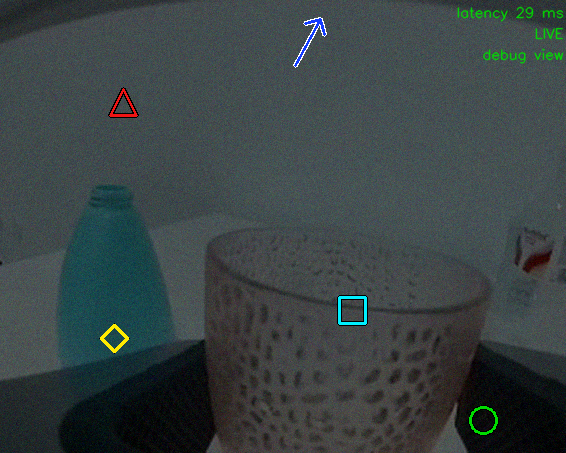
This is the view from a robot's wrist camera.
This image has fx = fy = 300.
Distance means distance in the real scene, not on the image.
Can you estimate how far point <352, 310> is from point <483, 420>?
Roughly 5.5 centimetres.
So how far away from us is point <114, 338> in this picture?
Around 16.9 centimetres.
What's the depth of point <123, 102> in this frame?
Depth: 86.8 centimetres.
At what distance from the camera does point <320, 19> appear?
The depth is 58.0 centimetres.
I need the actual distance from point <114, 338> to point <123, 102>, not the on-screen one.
Approximately 92.1 centimetres.
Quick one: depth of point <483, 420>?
6.2 centimetres or so.
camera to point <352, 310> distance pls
Its depth is about 5.1 centimetres.
